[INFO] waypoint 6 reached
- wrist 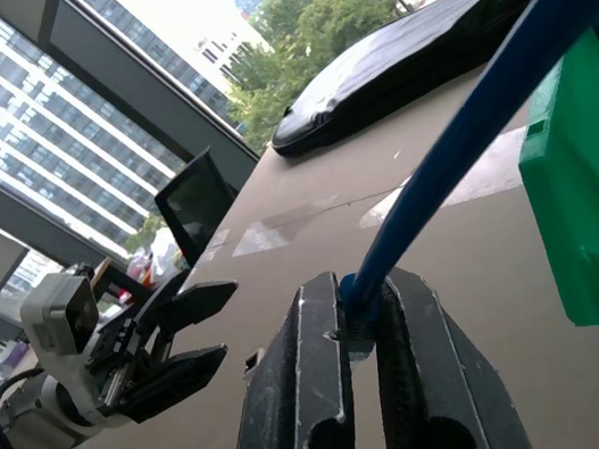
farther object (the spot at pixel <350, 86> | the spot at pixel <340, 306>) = the spot at pixel <350, 86>
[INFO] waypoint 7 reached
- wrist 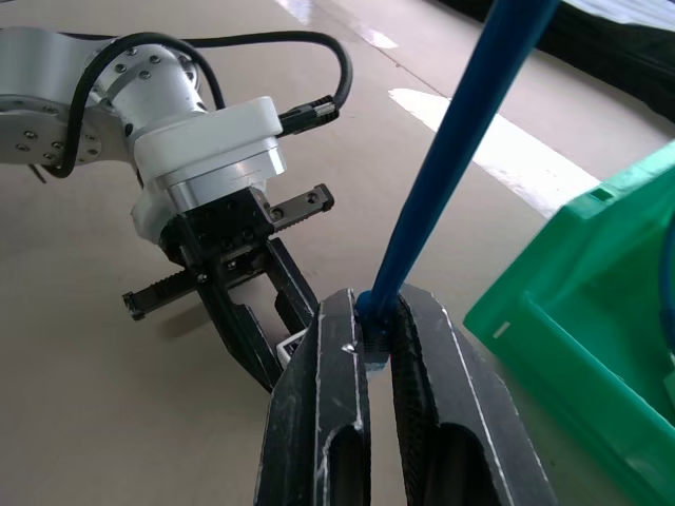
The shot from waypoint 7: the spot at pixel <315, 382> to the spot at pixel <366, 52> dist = 44.6 cm
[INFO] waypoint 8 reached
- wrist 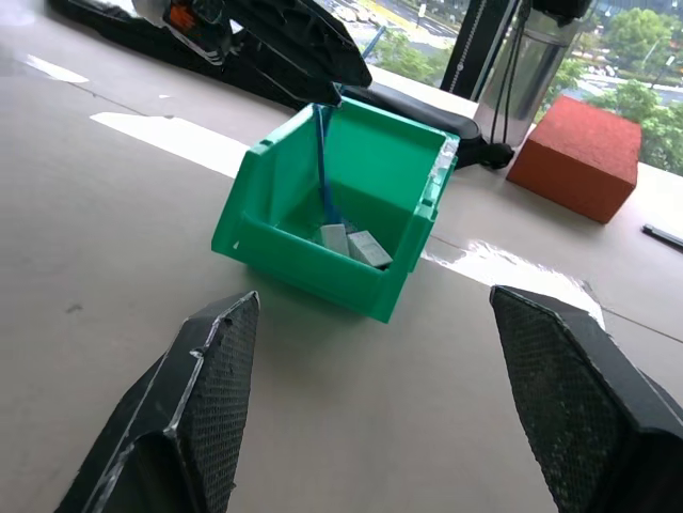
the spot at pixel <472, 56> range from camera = 83.4 cm
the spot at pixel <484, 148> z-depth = 49.7 cm
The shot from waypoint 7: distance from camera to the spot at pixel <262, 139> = 17.0 cm
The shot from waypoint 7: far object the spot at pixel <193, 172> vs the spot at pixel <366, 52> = the spot at pixel <366, 52>
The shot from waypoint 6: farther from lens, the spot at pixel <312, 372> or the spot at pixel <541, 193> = the spot at pixel <541, 193>
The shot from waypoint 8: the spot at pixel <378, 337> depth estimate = 26.3 cm
